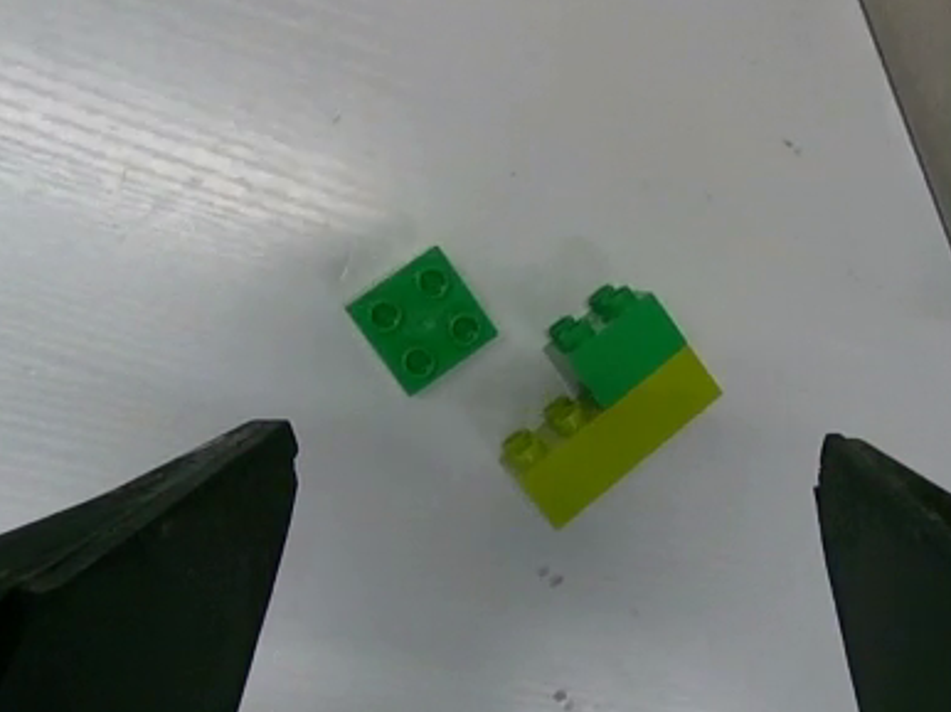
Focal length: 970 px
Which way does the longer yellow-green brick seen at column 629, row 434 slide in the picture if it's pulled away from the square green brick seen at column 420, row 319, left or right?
right
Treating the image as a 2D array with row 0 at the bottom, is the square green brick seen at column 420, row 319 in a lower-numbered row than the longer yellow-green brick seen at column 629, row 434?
no
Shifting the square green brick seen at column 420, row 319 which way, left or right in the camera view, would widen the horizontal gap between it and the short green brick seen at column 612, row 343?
left
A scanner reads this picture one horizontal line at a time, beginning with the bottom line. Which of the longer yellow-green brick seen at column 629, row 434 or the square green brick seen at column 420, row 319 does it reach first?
the longer yellow-green brick
